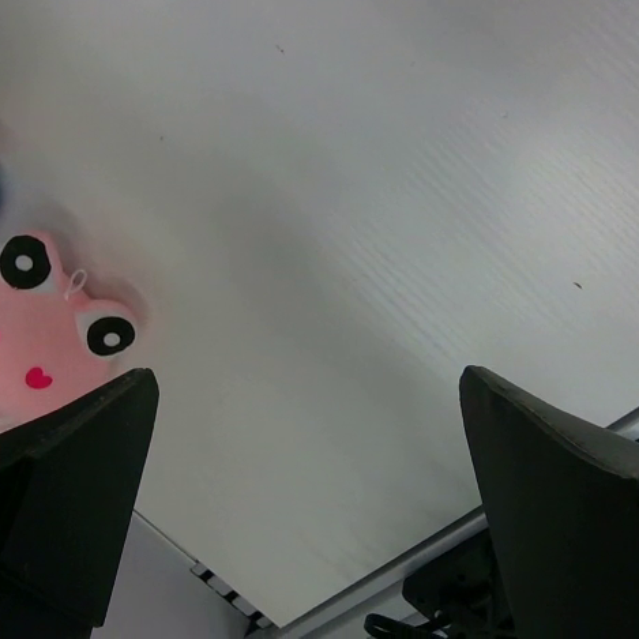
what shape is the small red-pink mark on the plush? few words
a heart
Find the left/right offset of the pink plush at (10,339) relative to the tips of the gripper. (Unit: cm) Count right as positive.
-16.9
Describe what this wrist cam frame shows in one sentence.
A pink plush toy with big black-and-white eyes sits at the left edge of a mostly bare white tabletop, with two dark gripper fingers reaching in from the lower corners.
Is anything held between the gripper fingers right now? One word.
No
